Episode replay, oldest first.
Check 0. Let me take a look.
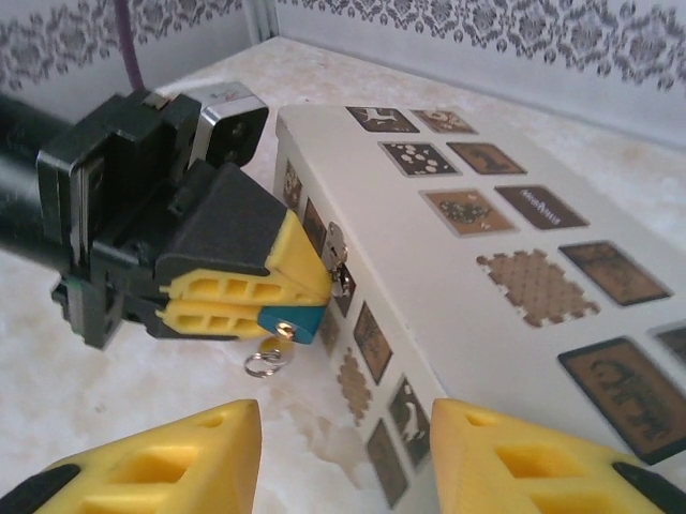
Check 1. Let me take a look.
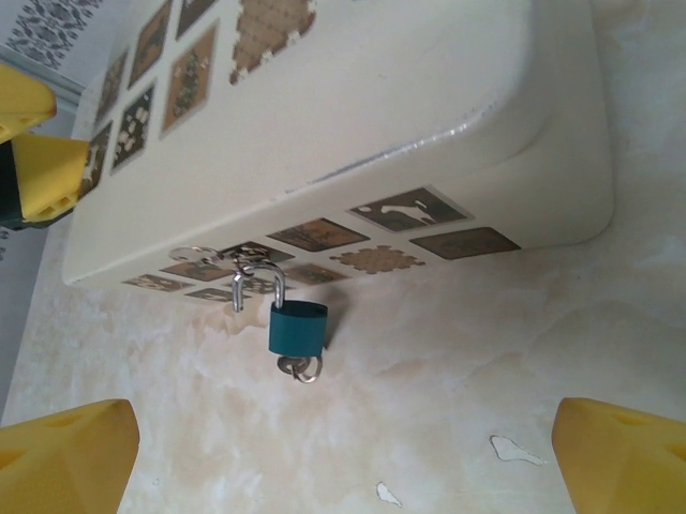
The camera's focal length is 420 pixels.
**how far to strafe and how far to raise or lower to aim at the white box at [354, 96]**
Right 0.002 meters, up 0.064 meters

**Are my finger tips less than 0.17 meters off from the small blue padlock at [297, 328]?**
Yes

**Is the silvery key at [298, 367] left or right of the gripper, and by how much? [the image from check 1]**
Left 0.021 meters

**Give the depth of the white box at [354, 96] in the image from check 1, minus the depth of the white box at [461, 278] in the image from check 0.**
-0.068 meters

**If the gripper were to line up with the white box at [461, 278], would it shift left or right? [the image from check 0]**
Right

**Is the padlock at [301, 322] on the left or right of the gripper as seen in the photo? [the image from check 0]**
Left

